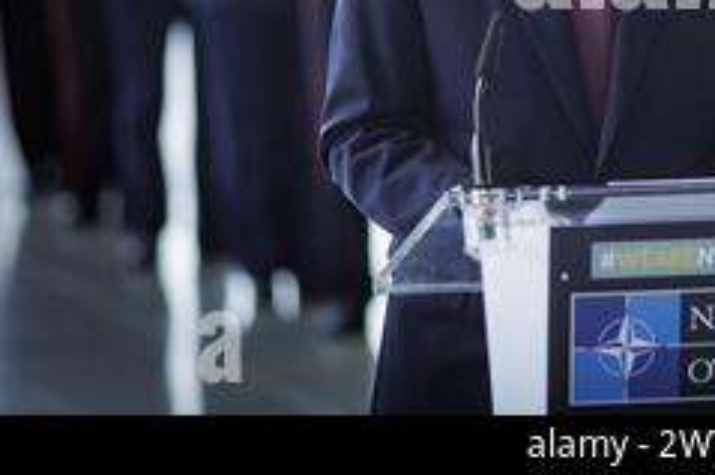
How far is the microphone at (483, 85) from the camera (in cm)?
586.1
